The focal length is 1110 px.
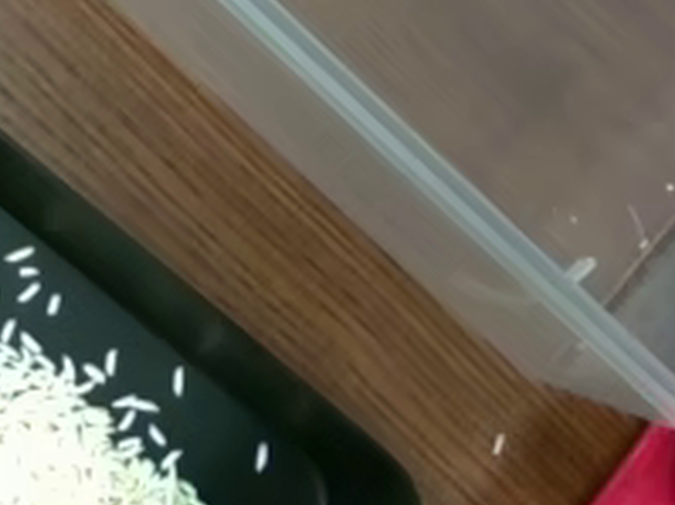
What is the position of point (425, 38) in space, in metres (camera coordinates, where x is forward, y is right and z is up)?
(0.288, 0.021, 0.053)

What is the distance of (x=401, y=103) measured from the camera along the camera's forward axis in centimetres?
28.6

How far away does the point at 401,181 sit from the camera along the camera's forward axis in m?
0.183

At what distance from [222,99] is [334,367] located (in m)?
0.072

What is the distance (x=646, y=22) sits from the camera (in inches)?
12.04

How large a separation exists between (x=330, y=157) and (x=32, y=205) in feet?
0.224

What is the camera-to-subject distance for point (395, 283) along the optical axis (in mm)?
286

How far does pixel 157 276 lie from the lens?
0.244 m

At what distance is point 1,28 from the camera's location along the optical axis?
259mm

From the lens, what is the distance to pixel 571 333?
0.191 m

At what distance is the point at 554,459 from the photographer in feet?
0.978

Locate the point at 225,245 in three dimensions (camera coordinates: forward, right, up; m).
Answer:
(0.273, -0.028, 0.001)

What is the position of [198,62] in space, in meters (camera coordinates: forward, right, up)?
(0.260, -0.033, 0.044)

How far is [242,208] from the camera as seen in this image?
0.275m
